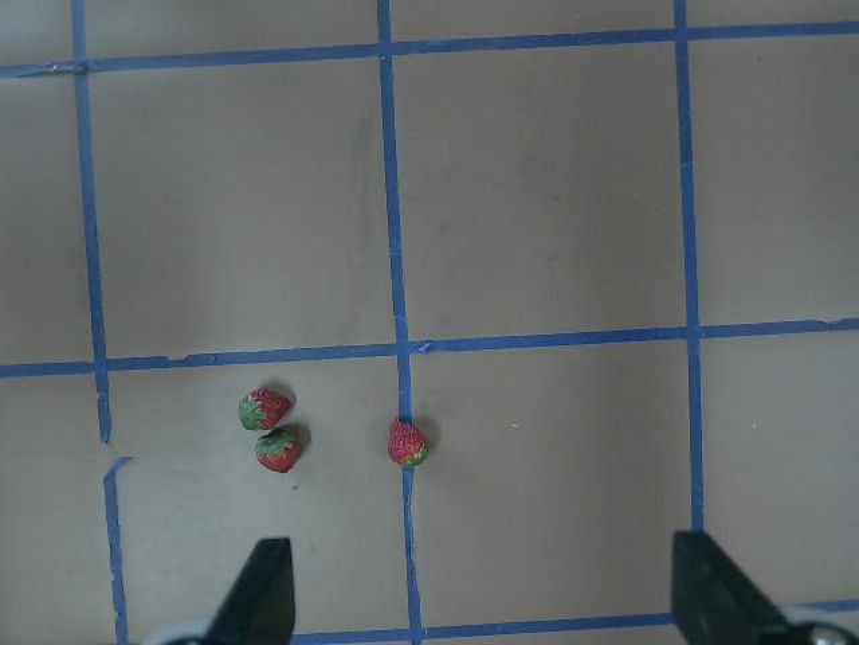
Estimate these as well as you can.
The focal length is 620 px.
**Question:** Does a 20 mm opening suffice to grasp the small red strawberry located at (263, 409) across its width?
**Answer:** no

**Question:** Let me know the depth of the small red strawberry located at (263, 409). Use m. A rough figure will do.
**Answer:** Estimated at 0.48 m.

